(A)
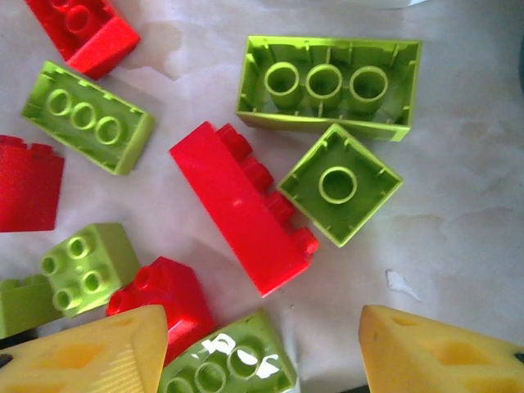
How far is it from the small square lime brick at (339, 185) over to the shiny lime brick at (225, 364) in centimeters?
8.5 centimeters
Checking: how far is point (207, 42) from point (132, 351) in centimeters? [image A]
13.6 centimeters
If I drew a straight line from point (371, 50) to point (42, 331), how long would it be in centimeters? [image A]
20.1 centimeters
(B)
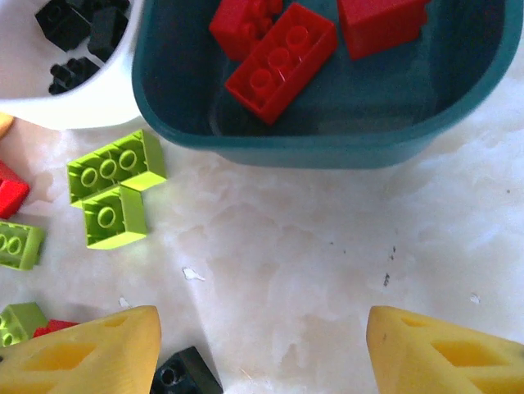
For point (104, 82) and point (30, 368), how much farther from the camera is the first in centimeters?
11.0 centimeters
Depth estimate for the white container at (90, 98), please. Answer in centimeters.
17.6 centimeters
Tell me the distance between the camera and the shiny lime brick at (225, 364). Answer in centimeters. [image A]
12.9 centimeters
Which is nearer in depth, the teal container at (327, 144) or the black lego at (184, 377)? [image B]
the teal container
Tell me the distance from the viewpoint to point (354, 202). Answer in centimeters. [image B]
17.8 centimeters
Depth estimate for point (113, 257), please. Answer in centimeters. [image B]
22.0 centimeters
